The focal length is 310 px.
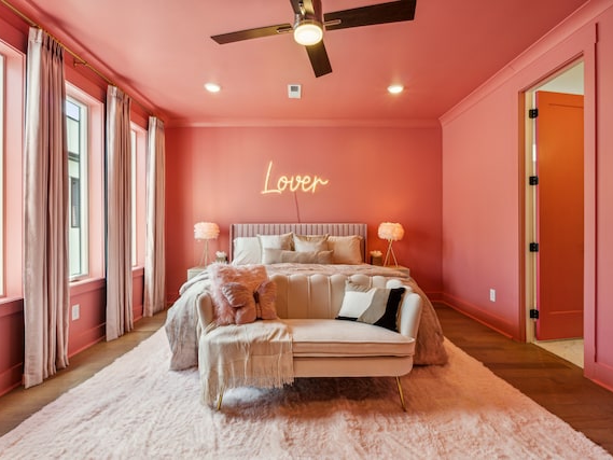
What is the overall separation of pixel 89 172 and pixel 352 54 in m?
3.15

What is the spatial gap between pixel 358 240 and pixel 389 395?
2.49 meters

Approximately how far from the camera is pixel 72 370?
266cm

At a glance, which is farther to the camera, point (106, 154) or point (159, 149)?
point (159, 149)

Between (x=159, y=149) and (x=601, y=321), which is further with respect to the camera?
(x=159, y=149)

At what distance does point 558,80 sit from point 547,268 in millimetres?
2062

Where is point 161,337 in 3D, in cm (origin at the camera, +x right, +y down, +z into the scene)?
(-162, 120, 344)

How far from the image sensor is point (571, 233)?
3470mm

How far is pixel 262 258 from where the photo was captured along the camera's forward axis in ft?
14.1

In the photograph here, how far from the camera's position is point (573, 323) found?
11.5 ft

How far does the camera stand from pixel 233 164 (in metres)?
5.07

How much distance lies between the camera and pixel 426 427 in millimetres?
1952

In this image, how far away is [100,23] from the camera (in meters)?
2.62

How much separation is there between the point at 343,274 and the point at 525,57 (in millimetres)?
2879

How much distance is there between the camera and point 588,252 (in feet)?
8.60

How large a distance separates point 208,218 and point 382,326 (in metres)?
3.60

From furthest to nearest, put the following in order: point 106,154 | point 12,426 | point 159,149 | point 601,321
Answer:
point 159,149 → point 106,154 → point 601,321 → point 12,426

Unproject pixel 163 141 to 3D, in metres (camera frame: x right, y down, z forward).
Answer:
(-2.21, -1.36, 4.74)

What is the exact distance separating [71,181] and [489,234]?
494 centimetres

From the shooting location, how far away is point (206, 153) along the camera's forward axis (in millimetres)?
5061

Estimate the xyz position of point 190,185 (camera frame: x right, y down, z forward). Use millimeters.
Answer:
(-1908, -721, 5057)

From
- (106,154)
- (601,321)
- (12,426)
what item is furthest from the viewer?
(106,154)

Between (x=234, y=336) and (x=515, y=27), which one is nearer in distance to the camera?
(x=234, y=336)
